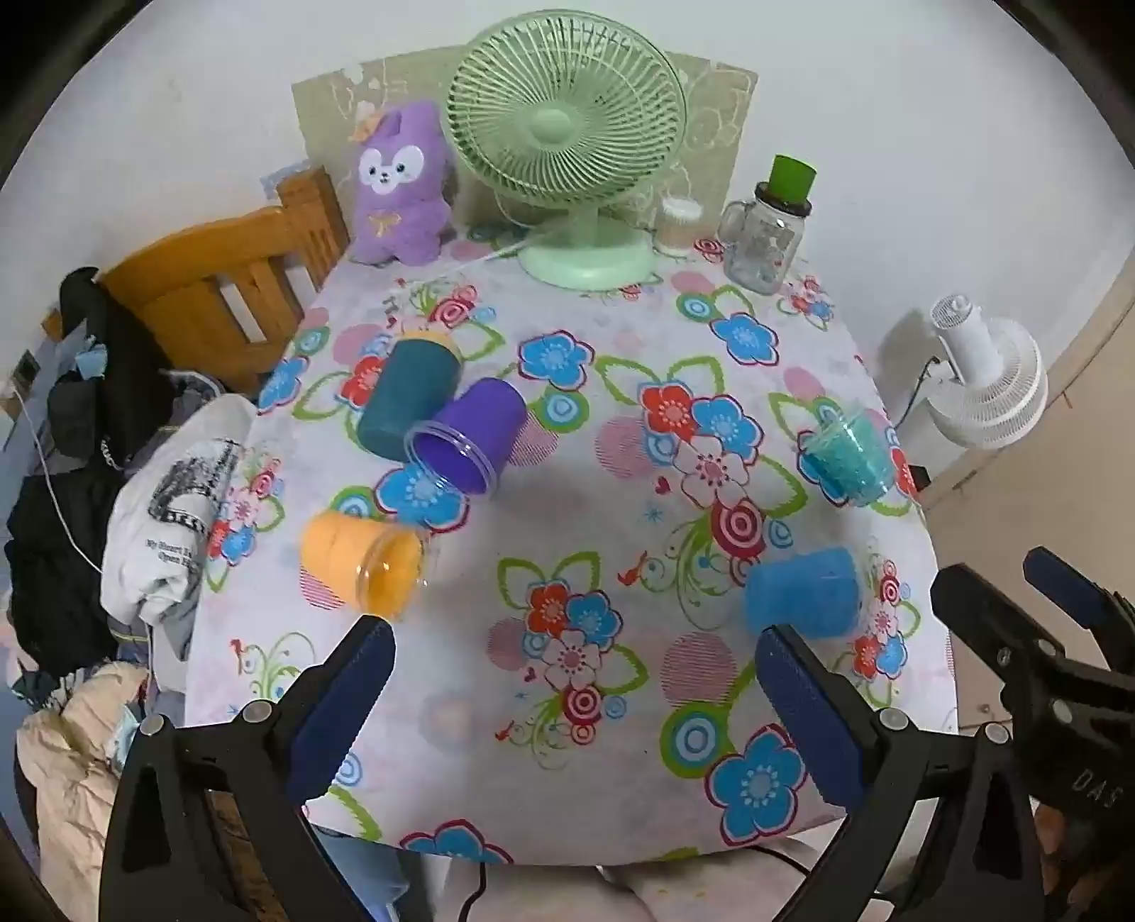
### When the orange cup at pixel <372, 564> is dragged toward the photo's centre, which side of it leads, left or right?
right

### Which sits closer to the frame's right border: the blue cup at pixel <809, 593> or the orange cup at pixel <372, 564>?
the blue cup

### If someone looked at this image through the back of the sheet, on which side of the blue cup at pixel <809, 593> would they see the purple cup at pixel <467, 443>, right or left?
right

